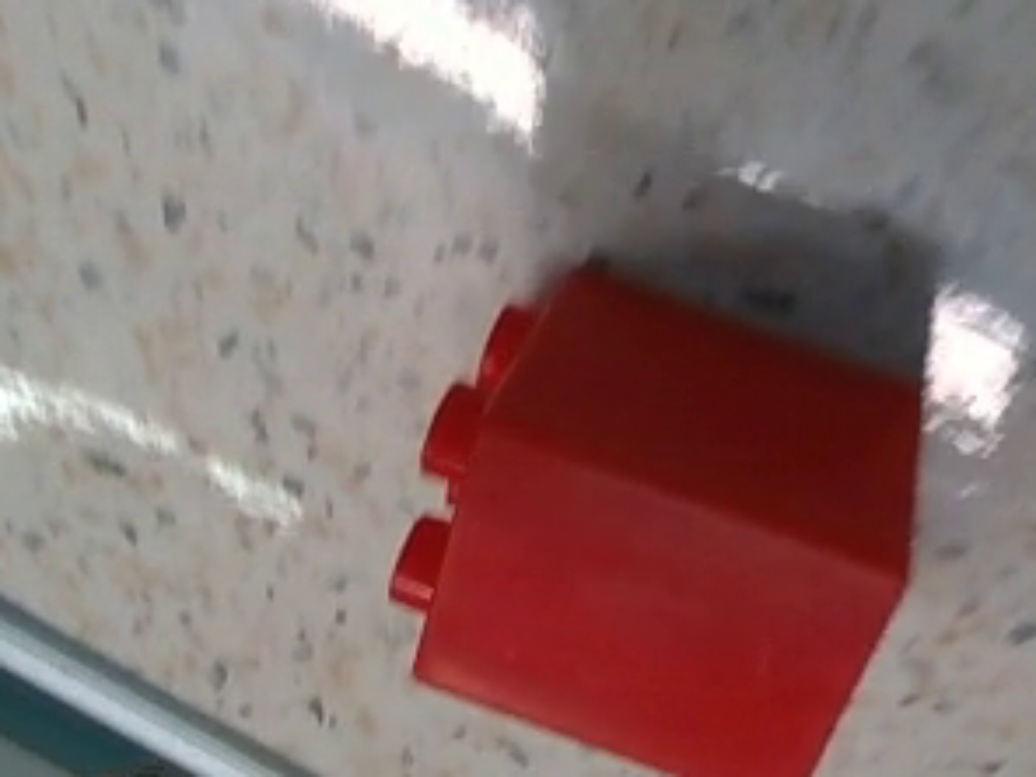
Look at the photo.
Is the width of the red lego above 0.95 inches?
Yes.
